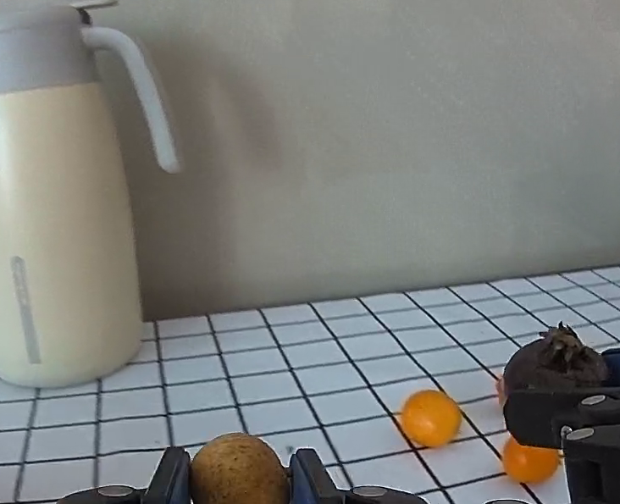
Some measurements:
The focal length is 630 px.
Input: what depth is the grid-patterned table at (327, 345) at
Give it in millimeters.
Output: 504mm
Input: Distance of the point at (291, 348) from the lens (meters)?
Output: 0.49m
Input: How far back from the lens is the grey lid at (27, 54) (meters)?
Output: 0.38m
